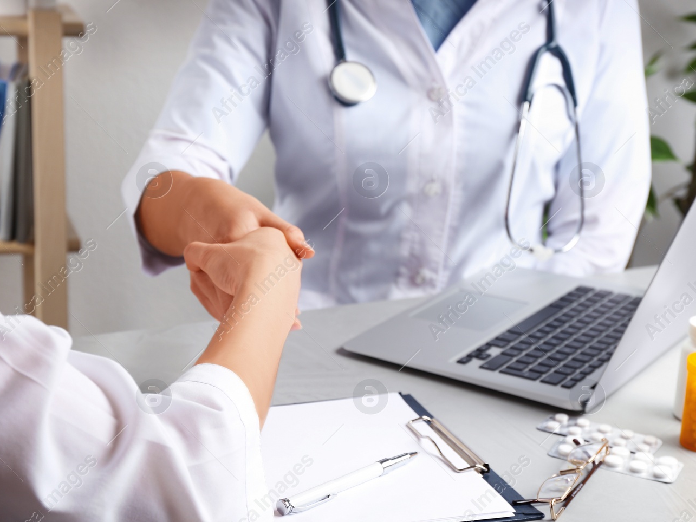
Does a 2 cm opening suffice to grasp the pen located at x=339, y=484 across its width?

yes

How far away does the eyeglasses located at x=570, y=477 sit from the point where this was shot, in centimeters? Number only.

90.0

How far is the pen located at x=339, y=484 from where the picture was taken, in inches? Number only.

34.4

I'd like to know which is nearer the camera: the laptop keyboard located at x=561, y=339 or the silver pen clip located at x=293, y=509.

silver pen clip

